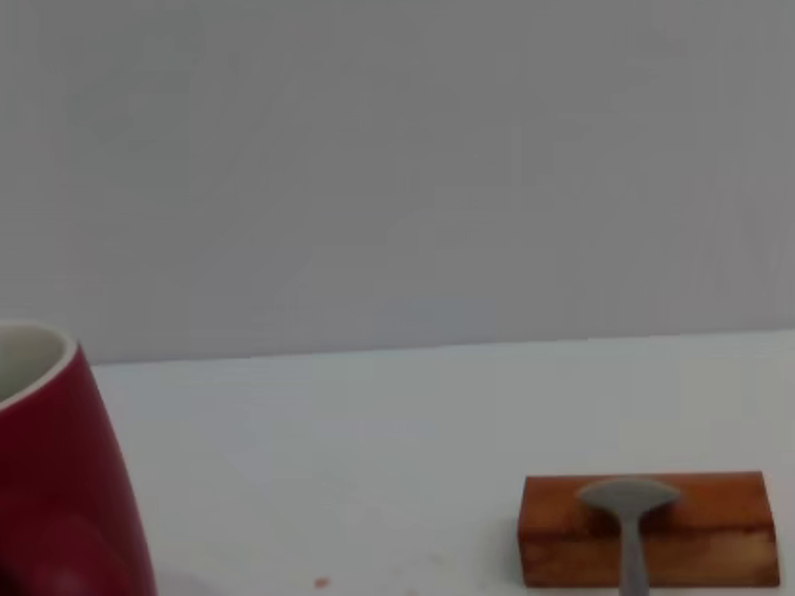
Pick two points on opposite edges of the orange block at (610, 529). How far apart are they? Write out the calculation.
Physical span ≈ 6.0 cm
Endpoints: (518, 529), (774, 529)
Span in the image = 774 - 518 = 256 px
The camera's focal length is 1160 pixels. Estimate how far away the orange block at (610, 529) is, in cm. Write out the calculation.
Distance from the camera = focal length × physical span / span in the image = 1160 × 6.0 / 256 = 27.2 cm
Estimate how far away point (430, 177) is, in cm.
44.9
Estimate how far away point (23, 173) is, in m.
0.49
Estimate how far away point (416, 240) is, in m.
0.46
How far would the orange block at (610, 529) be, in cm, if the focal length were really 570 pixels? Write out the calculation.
Distance from the camera = focal length × physical span / span in the image = 570 × 6.0 / 256 = 13.4 cm
